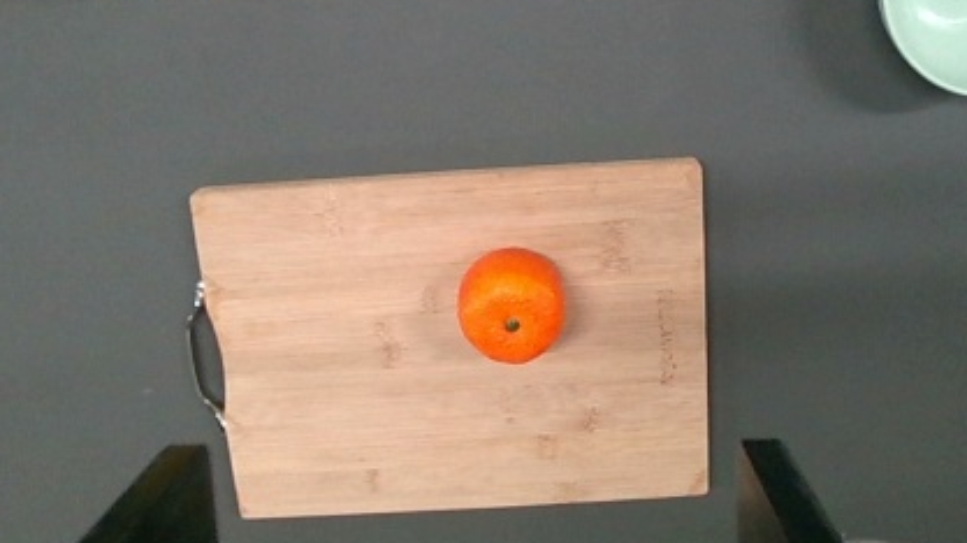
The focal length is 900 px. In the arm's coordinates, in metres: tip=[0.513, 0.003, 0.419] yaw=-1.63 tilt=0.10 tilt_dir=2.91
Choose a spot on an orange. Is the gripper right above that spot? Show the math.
Orange: pixel (511, 295)
Spot straight below the gripper: (531, 132)
Offset right in the image ≈ -0.013 m
Offset up in the image ≈ -0.088 m
Image right, in the arm's axes = (cos(yaw), sin(yaw)) = (cos(-1.63), sin(-1.63)) = (-0.059, -0.998)
Image up, in the arm's axes = (-sin(yaw), cos(yaw)) = (0.998, -0.059)
Move = offset right × image right + offset up × image up = -0.013 × (-0.059, -0.998) + (-0.088) × (0.998, -0.059) = (-0.087, 0.018) m
Target = tip + move = (0.513, 0.003) + (-0.087, 0.018) = (0.426, 0.021) m
Length of the move = √((-0.087)² + 0.018²) = 0.089 m
Lined up (within 0.02 m)? 0.089 ≥ 0.02, so no
